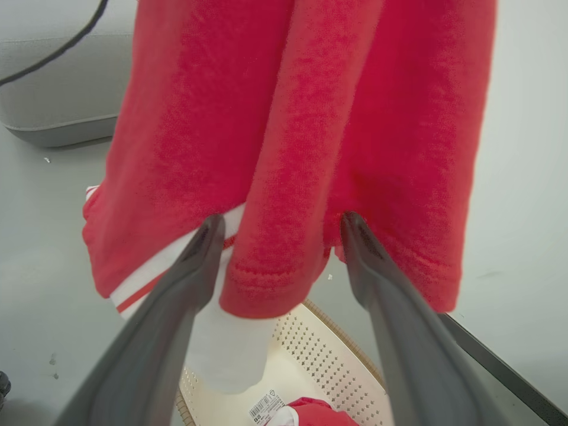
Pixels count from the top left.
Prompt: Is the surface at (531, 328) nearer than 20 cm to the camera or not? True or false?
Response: false

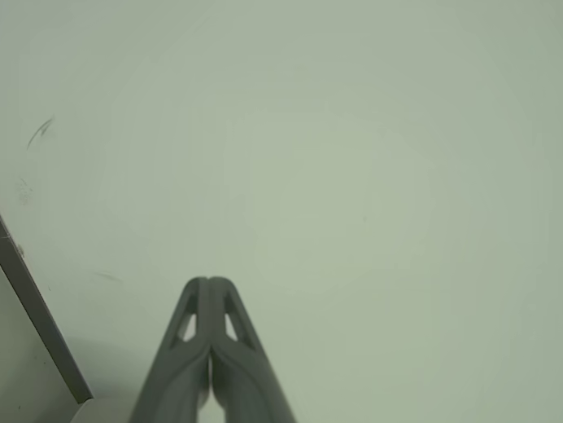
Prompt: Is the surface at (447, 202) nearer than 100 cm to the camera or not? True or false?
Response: true

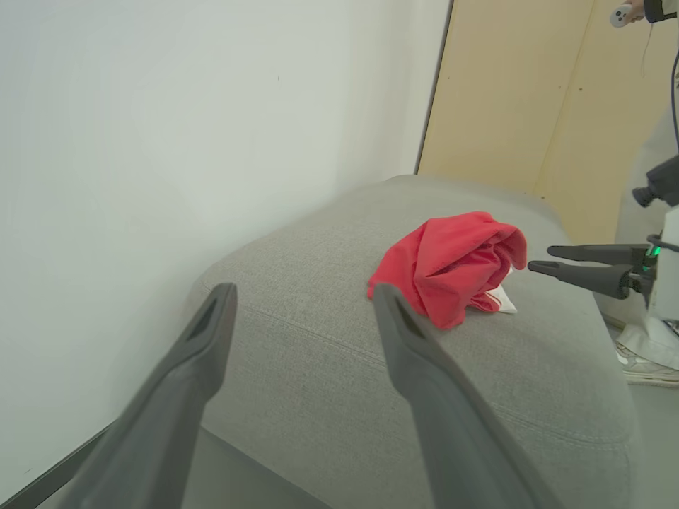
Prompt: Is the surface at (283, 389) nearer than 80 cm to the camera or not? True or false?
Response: true

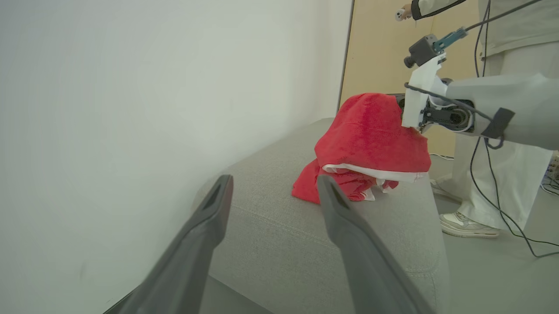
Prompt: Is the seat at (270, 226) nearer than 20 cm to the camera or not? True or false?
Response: false

